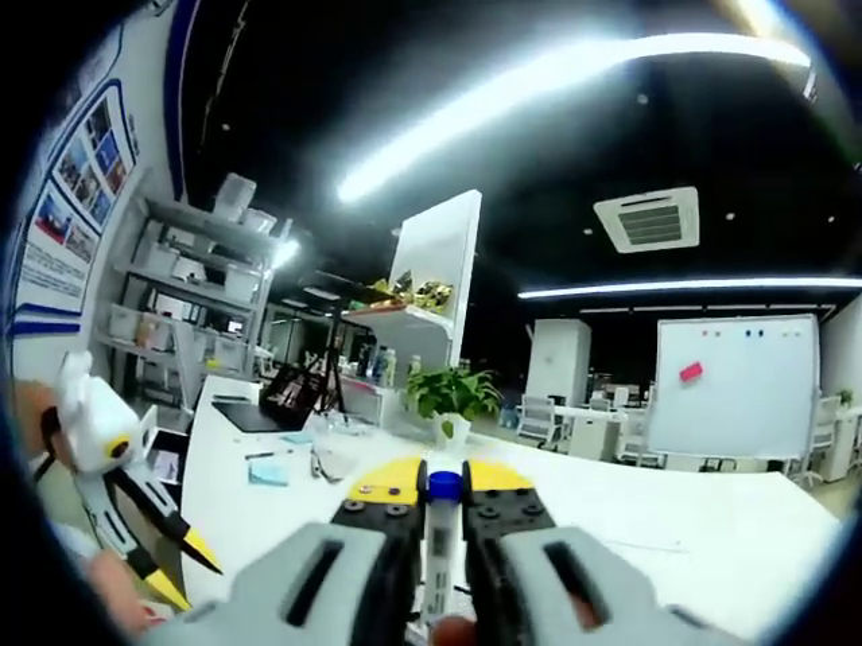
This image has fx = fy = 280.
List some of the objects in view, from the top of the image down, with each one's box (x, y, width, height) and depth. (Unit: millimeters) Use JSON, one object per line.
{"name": "clear plastic storage bin", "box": [213, 174, 43, 48], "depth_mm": 1788}
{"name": "clear plastic storage bin", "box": [225, 264, 35, 39], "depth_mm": 1858}
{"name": "plastic bottle", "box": [381, 349, 16, 39], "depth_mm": 1276}
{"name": "green potted plant", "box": [407, 367, 94, 81], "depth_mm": 958}
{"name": "white office chair", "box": [516, 396, 47, 55], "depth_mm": 3179}
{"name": "white office chair", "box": [616, 409, 49, 59], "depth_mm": 2486}
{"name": "blue sticky note", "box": [280, 429, 32, 15], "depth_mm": 742}
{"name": "blue sticky note", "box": [248, 459, 40, 28], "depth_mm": 418}

